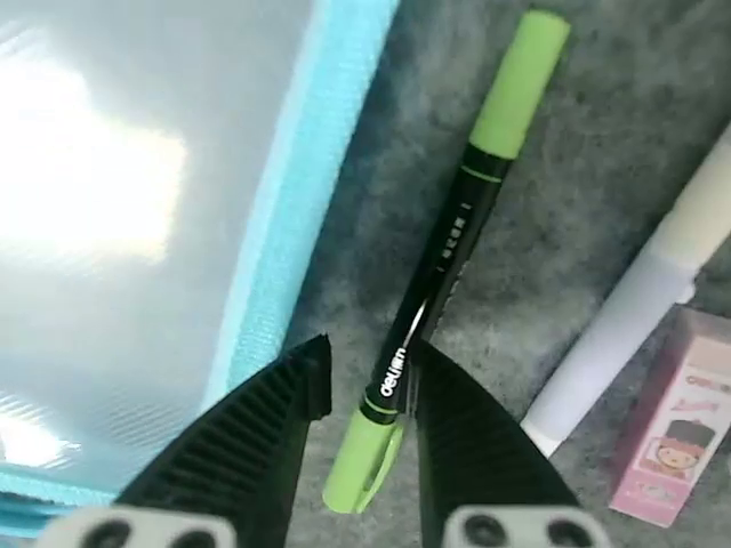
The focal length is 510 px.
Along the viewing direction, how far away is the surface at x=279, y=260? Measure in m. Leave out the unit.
0.100

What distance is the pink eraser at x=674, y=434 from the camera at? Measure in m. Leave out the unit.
0.126

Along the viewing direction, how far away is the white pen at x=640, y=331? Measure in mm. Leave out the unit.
120

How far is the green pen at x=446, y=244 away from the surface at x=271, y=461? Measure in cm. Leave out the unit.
5.8

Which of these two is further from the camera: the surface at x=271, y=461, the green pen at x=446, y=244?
green pen at x=446, y=244

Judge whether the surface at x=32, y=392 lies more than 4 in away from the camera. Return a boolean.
true

